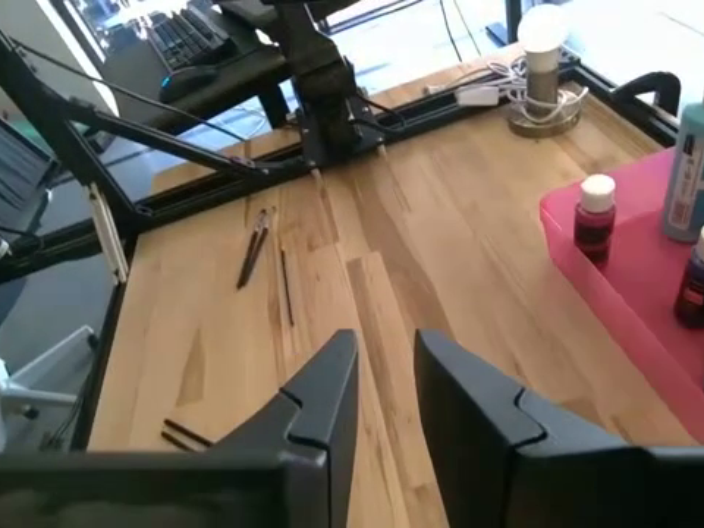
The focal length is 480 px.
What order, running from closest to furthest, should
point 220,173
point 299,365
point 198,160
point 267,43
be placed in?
point 299,365 → point 198,160 → point 220,173 → point 267,43

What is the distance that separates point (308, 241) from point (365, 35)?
10.404 ft

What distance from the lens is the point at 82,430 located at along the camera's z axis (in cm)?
51.3

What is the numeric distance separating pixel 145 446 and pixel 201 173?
1.583 ft

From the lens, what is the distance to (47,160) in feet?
10.122

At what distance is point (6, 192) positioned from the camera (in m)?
2.610

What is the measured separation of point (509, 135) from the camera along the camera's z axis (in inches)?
26.19

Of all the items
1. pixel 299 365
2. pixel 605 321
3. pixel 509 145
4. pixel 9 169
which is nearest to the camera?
pixel 605 321

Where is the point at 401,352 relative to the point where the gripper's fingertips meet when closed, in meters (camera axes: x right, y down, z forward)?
(0.039, 0.069, 0.361)

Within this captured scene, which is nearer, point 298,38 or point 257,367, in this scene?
point 257,367

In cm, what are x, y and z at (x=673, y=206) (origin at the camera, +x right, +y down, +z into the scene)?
(30.3, -5.5, 44.5)

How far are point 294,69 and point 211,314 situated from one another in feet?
1.126

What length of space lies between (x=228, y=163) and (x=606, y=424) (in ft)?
1.908

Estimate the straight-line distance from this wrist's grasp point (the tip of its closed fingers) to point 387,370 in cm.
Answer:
36.1

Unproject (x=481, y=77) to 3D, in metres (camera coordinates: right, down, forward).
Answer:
(0.203, -0.293, 0.743)

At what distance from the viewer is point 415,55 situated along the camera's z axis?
2897 millimetres

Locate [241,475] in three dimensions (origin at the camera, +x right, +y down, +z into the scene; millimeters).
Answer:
(-8, 15, 34)

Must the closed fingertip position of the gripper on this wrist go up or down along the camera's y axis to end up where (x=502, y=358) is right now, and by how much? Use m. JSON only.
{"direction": "down", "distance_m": 0.068}

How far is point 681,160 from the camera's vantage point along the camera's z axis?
41.2 cm

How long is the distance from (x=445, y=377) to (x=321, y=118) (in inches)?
26.21

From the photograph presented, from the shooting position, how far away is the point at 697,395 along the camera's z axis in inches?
12.79

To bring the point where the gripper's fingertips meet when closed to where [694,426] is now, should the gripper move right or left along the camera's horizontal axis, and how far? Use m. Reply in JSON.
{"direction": "right", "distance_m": 0.239}

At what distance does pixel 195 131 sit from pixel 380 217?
1.777ft

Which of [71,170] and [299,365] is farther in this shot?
[71,170]

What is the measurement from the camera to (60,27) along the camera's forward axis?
2994 millimetres

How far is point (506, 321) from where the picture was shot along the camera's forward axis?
0.461 meters
